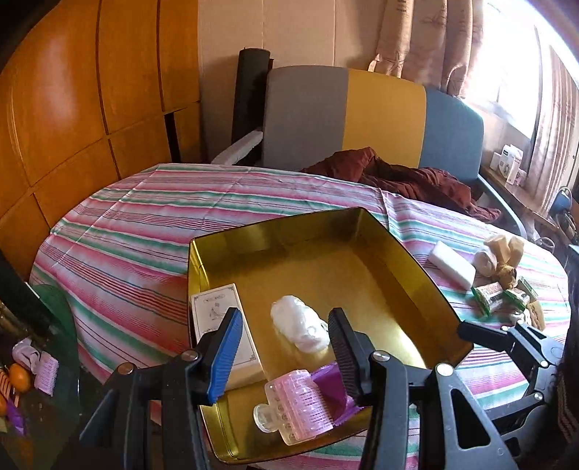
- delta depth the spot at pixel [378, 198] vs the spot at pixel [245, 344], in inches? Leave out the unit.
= 12.3
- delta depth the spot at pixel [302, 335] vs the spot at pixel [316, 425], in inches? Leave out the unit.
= 2.8
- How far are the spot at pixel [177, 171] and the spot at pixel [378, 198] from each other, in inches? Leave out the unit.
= 22.5
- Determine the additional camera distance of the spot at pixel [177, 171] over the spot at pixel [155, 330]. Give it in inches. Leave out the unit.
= 14.9
